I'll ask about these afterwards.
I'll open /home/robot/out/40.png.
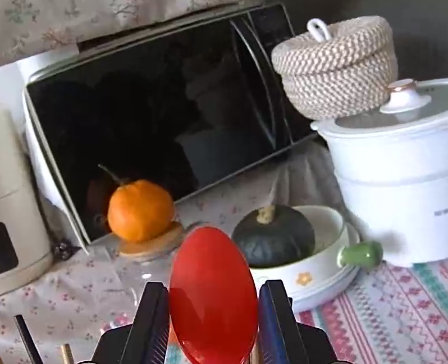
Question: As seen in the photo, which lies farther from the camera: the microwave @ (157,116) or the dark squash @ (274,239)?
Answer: microwave

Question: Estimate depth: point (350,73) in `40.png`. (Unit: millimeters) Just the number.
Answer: 477

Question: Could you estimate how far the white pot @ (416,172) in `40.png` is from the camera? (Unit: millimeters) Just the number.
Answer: 411

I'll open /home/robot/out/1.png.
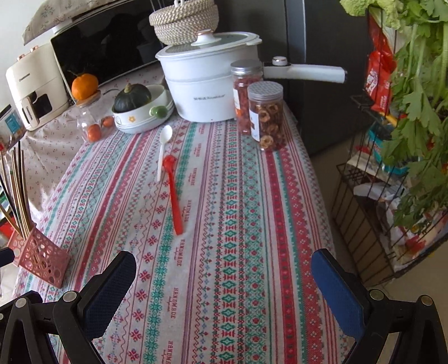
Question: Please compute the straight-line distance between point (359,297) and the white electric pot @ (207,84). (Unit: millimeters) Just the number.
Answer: 412

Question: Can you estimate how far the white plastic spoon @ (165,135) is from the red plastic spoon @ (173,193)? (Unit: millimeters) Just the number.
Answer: 171

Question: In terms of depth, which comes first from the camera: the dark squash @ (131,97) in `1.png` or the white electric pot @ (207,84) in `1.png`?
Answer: white electric pot

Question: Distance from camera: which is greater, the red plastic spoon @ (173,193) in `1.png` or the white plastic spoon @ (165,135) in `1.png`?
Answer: white plastic spoon

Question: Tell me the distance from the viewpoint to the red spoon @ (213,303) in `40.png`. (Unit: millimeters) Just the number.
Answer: 115

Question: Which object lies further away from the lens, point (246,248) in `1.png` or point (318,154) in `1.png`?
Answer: point (318,154) in `1.png`

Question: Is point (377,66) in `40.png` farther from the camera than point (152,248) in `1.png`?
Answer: yes

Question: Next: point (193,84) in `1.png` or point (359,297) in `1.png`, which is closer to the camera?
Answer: point (359,297) in `1.png`

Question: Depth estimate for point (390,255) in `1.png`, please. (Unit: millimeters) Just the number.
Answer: 298

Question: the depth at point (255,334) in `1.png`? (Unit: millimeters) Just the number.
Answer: 184

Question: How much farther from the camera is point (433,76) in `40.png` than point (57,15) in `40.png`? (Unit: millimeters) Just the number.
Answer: 191

